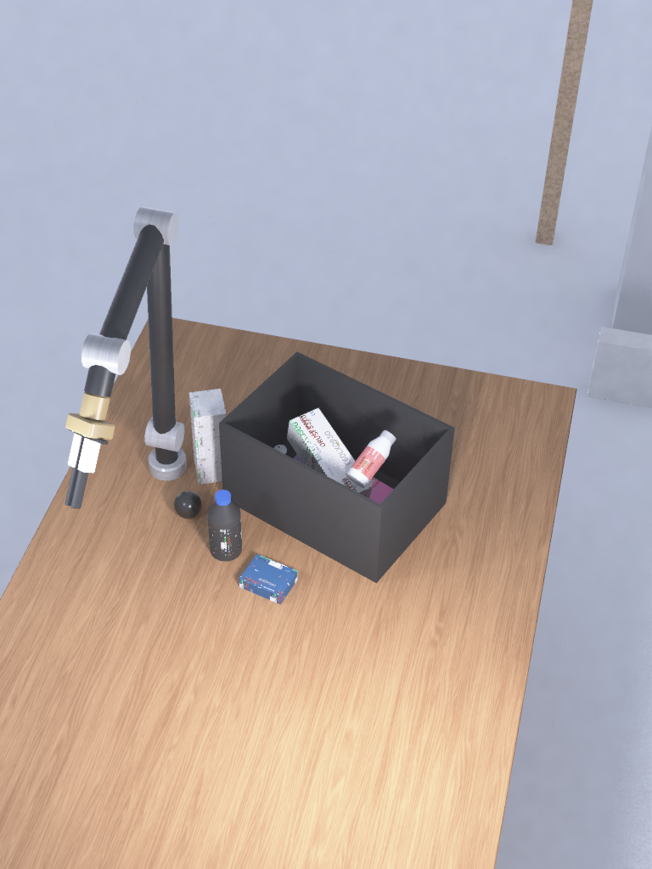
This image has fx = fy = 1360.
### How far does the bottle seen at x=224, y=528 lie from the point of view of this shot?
2.62 meters

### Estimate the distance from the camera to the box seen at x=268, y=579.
2.62 meters

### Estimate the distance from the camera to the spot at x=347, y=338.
4.20 meters

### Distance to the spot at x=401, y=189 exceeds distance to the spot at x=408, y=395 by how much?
1.73 meters

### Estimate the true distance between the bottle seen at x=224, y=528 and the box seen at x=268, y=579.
0.13 meters

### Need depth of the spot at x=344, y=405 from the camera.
2.80 meters

